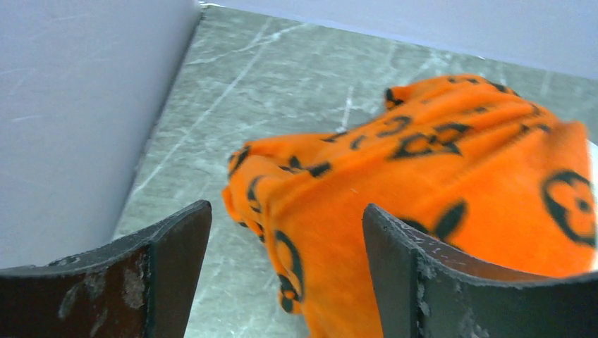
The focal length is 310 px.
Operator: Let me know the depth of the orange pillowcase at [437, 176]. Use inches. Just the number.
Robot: 7.4
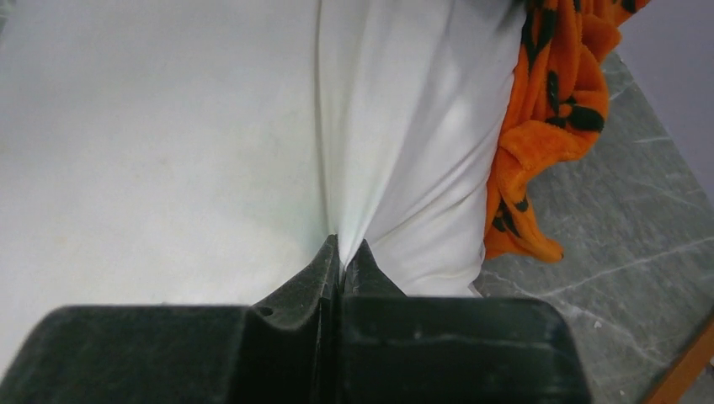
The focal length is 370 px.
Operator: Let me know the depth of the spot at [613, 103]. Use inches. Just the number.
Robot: 19.2
